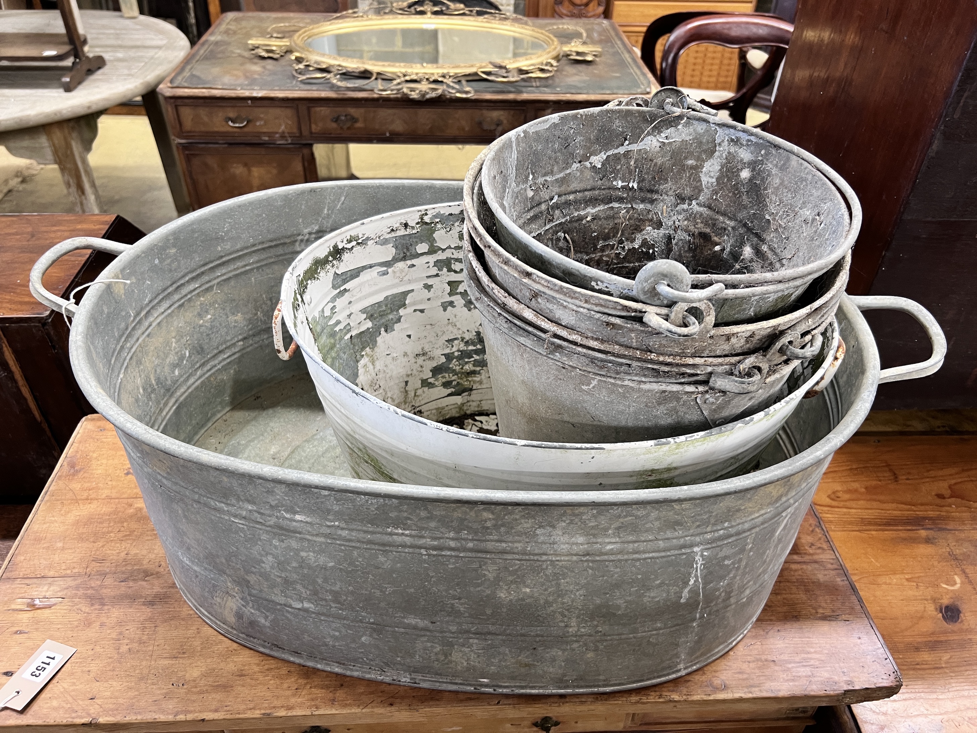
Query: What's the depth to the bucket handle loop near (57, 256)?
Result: 41.5 inches
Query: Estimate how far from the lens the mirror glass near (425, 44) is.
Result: 78.7 inches
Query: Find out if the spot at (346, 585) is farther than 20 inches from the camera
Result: yes
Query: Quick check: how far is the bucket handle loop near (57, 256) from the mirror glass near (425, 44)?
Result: 44.7 inches
